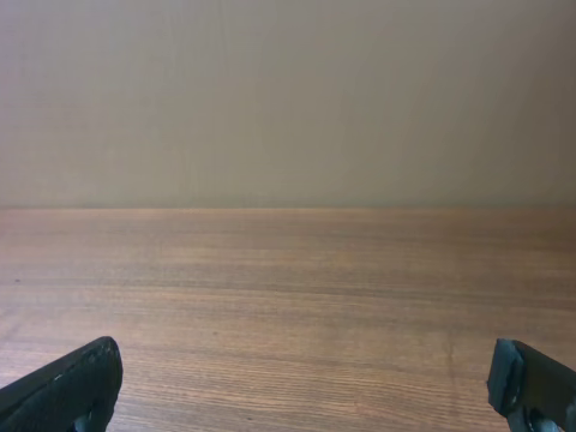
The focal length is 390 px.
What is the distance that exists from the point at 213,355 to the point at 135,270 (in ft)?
0.69

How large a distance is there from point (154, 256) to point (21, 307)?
0.16 meters

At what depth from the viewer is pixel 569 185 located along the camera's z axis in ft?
1.79

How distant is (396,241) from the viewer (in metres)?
0.51

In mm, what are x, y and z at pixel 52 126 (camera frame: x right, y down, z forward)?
(-401, -153, 686)

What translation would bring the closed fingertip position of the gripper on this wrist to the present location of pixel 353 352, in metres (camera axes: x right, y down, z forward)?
(0.053, 0.087, 0.249)

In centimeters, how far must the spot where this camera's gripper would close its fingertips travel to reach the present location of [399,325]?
29.9

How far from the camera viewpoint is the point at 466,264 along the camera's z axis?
1.460ft

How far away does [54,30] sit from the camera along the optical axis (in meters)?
0.61

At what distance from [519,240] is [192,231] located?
0.46m

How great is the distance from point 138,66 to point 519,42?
0.54 meters

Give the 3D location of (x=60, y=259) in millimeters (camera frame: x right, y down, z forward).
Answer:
(-316, 61, 560)

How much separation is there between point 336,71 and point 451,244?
28.6cm

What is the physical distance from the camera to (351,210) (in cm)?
61.1

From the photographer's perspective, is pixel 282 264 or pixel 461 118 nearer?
pixel 282 264

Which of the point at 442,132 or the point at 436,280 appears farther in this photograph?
the point at 442,132

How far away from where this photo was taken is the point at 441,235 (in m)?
0.51

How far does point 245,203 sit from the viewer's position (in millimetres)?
673

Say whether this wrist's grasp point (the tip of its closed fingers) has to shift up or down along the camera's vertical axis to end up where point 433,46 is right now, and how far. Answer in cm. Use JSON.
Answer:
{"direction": "up", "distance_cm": 26.2}

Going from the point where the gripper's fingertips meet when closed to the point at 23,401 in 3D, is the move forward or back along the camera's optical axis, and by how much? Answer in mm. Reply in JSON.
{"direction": "back", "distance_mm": 29}

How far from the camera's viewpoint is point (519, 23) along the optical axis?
47.3 centimetres

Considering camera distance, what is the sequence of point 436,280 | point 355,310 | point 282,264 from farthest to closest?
point 282,264 → point 436,280 → point 355,310

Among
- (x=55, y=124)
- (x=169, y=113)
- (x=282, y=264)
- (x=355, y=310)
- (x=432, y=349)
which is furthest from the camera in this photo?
(x=55, y=124)

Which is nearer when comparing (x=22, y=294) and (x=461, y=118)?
(x=22, y=294)

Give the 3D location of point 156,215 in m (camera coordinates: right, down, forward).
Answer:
(-0.219, -0.001, 0.668)

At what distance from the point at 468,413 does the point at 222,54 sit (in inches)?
20.95

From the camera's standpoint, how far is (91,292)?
0.48m
